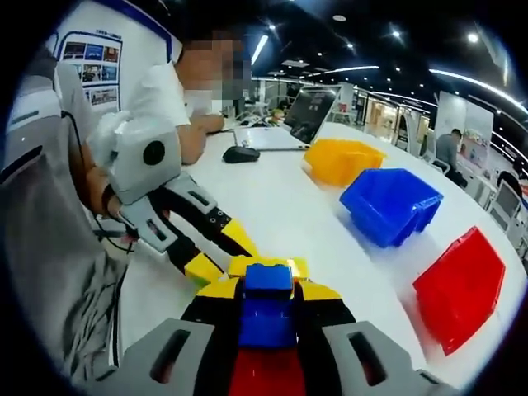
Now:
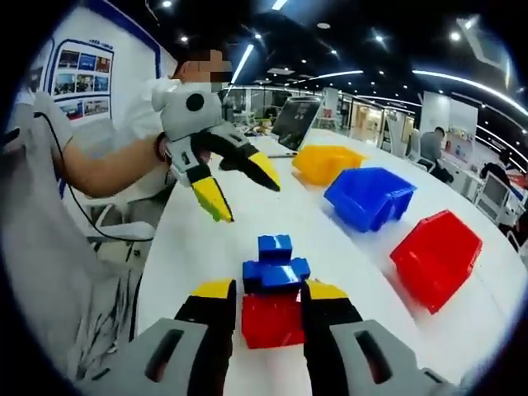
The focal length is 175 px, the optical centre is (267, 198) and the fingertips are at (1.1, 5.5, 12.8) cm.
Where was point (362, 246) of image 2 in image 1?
[381, 264]
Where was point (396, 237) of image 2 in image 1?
[418, 254]
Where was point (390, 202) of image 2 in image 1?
[418, 214]
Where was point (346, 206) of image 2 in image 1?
[364, 214]
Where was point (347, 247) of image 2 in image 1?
[363, 264]
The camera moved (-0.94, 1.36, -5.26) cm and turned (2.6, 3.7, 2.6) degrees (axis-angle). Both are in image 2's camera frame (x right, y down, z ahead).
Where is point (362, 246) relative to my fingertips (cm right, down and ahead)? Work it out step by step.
In image 1: (381, 264)
Lens distortion: too large to triangulate
Depth by eye ≈ 24.0 cm
Right of the camera ≈ 15.1 cm
Down from the camera ≈ 7.5 cm
Offset = (right, down, depth) - fingertips = (15.1, 7.5, 24.0) - (1.1, 5.5, 12.8) = (14.0, 2.0, 11.2) cm
Between the fingers? no
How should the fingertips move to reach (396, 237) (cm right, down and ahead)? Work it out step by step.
In image 1: (418, 254)
Lens distortion: too large to triangulate
Depth by eye ≈ 25.3 cm
Right of the camera ≈ 23.9 cm
Down from the camera ≈ 7.1 cm
Offset = (right, down, depth) - fingertips = (23.9, 7.1, 25.3) - (1.1, 5.5, 12.8) = (22.8, 1.6, 12.5) cm
Between the fingers? no
